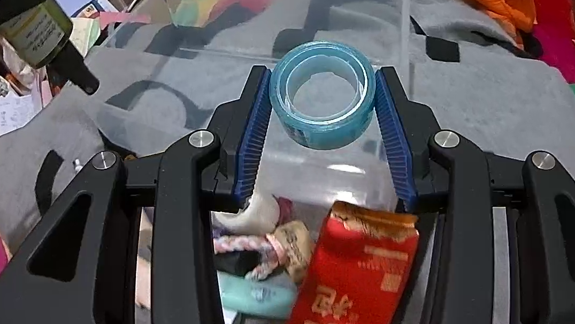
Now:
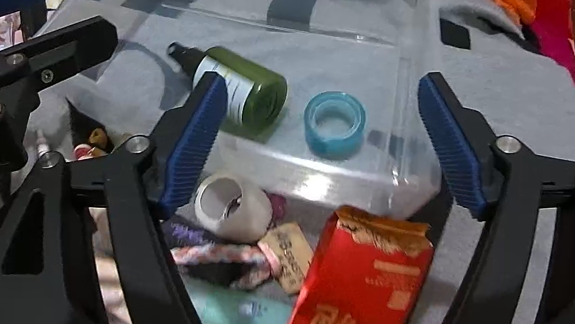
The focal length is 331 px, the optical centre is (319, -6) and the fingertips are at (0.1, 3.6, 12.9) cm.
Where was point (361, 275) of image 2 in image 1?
[354, 260]
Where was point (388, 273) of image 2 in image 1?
[378, 258]
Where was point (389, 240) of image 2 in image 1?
[377, 228]
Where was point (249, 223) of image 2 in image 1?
[258, 218]
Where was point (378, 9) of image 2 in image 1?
[370, 35]
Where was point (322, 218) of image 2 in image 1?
[323, 216]
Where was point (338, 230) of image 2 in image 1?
[331, 220]
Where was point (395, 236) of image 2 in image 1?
[384, 226]
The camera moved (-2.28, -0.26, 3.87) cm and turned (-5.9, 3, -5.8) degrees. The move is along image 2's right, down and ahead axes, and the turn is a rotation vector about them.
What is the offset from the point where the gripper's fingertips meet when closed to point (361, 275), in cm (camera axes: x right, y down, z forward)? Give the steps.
Match in image 1: (354, 260)
Lens distortion: too large to triangulate
Depth ≈ 11.4 cm
Right of the camera ≈ 2.0 cm
Down from the camera ≈ 13.3 cm
From the fingertips = (right, down, depth) - fingertips = (2.0, 13.3, 11.4) - (0.1, 3.6, 12.9) = (1.9, 9.7, -1.5) cm
If I closed now, would that point be between the fingertips? no
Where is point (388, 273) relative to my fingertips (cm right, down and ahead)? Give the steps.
Match in image 1: (378, 258)
Lens distortion: too large to triangulate
Depth ≈ 11.5 cm
Right of the camera ≈ 3.3 cm
Down from the camera ≈ 13.5 cm
From the fingertips = (right, down, depth) - fingertips = (3.3, 13.5, 11.5) - (0.1, 3.6, 12.9) = (3.2, 9.9, -1.4) cm
If I closed now, would that point be between the fingertips? no
